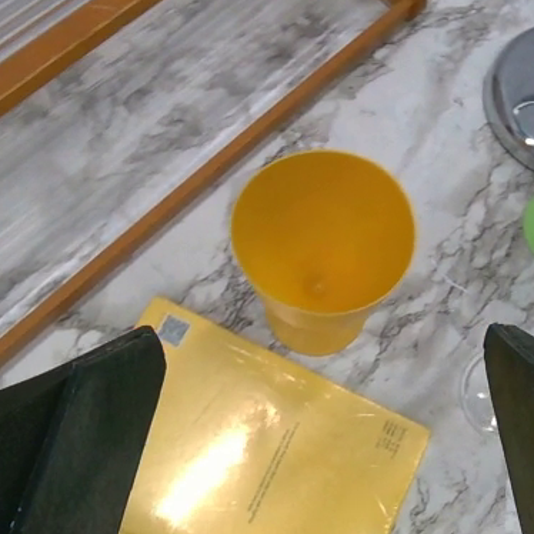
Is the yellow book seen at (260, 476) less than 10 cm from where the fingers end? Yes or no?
no
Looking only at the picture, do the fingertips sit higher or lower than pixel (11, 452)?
higher
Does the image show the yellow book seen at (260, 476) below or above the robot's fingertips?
below
